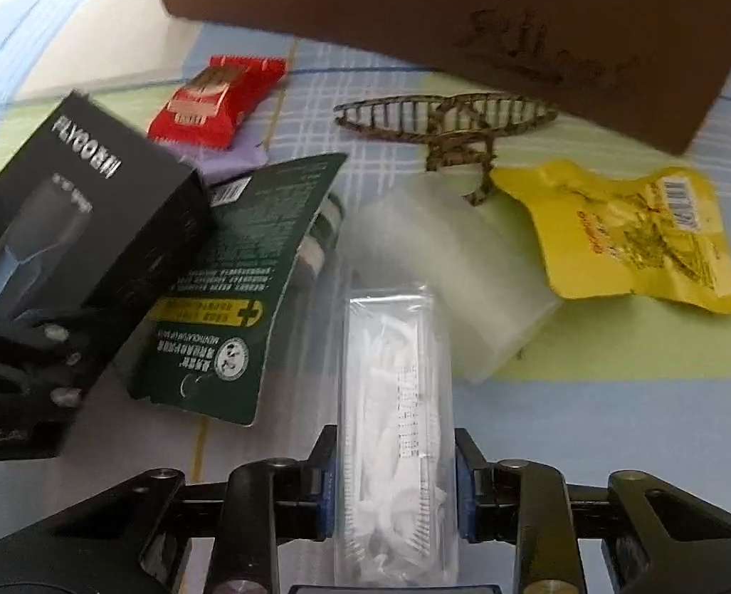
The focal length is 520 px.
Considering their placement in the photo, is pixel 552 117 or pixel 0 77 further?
pixel 0 77

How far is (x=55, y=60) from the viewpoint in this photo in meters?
0.33

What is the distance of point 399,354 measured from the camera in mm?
124

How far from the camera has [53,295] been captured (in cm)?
16.3

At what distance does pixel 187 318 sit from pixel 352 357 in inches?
3.64

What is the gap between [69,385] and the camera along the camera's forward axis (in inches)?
5.72

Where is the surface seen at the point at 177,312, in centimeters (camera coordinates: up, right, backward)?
(-0.6, -7.3, -19.7)

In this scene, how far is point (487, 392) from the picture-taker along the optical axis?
0.635 feet

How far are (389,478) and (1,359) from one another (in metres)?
0.11

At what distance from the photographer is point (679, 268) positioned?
19.8cm

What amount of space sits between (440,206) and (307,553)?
136 millimetres

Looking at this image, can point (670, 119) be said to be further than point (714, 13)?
Yes

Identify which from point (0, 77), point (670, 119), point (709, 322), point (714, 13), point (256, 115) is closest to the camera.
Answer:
point (714, 13)

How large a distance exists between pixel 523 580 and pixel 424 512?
5.1 centimetres

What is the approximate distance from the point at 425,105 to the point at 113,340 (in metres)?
0.19

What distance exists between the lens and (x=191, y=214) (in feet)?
0.61

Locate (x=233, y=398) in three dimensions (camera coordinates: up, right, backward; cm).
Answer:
(-3.3, -4.3, -16.8)

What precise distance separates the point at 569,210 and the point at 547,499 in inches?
5.63

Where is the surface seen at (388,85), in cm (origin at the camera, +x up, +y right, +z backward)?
(11.4, 1.1, -27.3)

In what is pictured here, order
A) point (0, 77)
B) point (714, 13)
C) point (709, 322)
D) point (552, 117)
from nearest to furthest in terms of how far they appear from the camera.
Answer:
point (714, 13) < point (709, 322) < point (552, 117) < point (0, 77)

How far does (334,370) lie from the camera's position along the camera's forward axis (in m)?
0.20

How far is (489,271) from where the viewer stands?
18.7 cm

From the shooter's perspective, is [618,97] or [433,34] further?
[433,34]
